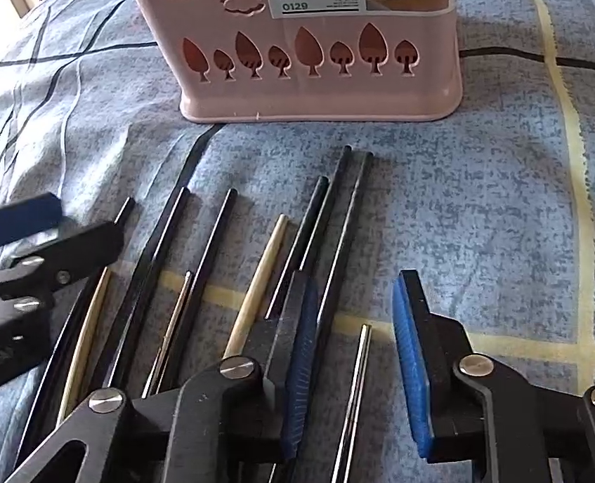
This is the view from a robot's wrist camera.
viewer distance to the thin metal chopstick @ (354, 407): 5.1 in.
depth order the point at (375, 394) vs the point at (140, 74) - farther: The point at (140, 74).
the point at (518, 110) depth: 6.8 in.
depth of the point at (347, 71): 7.0 in.
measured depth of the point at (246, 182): 7.3 in.
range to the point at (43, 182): 8.7 in.
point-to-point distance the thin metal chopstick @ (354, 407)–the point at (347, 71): 5.4 in.
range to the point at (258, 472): 5.0 in.
